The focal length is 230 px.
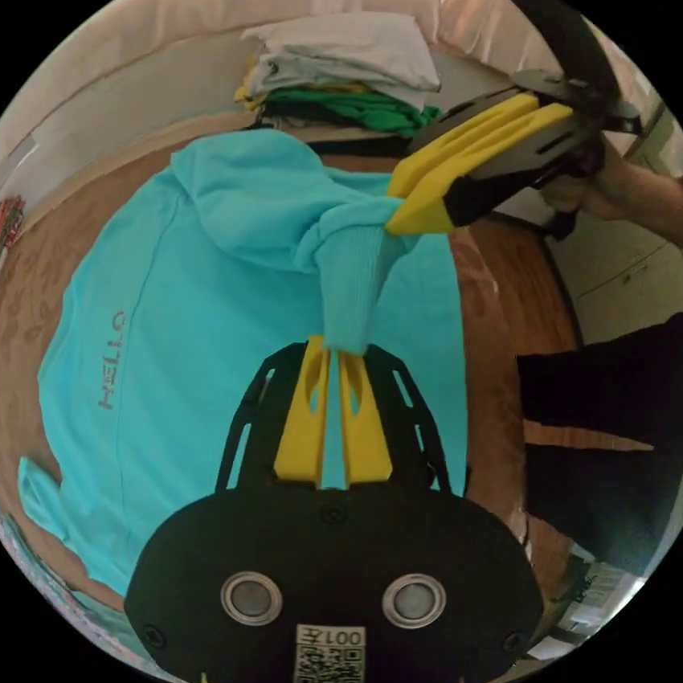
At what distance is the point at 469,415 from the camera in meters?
0.191

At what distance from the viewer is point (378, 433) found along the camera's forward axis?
0.240 feet

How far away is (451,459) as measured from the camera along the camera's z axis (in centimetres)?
19.4

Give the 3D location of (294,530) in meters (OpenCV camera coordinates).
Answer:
(-0.011, 0.045, 0.043)

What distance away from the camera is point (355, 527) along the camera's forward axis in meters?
0.044

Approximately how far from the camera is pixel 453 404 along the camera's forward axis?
191mm

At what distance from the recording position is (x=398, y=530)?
0.043 metres

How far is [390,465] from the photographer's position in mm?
64

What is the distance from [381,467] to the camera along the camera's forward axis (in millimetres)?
63

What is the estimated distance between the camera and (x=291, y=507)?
0.155ft
